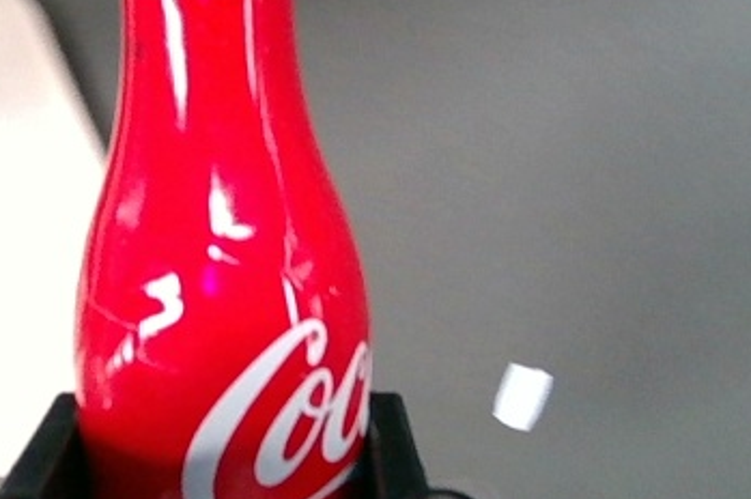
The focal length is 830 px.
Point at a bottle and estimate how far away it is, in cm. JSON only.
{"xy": [224, 325], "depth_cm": 12.3}
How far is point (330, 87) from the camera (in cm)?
40.7
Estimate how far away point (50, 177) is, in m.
0.419
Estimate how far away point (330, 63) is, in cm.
40.7
